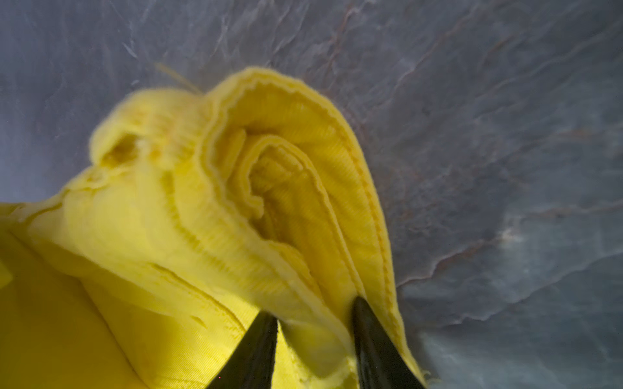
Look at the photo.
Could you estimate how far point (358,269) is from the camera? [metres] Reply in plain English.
Point (358,269) is at a depth of 0.085m.
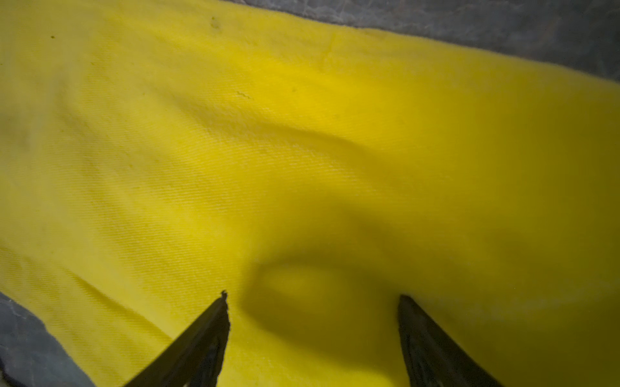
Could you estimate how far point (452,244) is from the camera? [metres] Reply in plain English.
Point (452,244) is at a depth of 0.087m.
